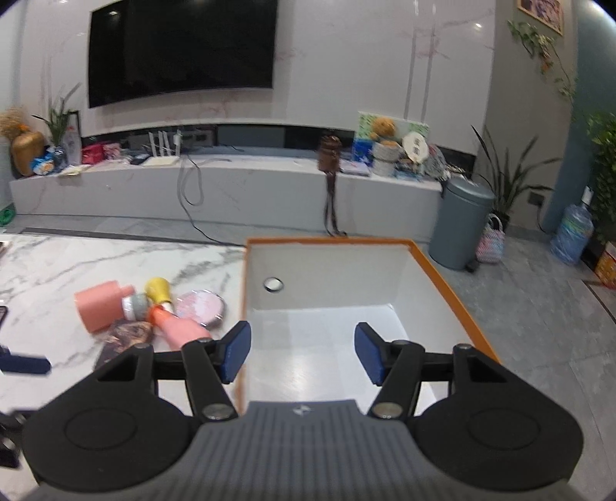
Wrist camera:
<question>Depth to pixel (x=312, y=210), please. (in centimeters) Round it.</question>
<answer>139</answer>
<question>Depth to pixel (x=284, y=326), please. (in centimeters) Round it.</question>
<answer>37</answer>
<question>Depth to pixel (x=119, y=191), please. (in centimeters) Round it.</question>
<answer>137</answer>
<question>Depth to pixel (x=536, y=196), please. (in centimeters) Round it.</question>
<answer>148</answer>
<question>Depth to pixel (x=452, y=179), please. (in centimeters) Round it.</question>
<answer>116</answer>
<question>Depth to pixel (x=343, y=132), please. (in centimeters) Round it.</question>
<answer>142</answer>
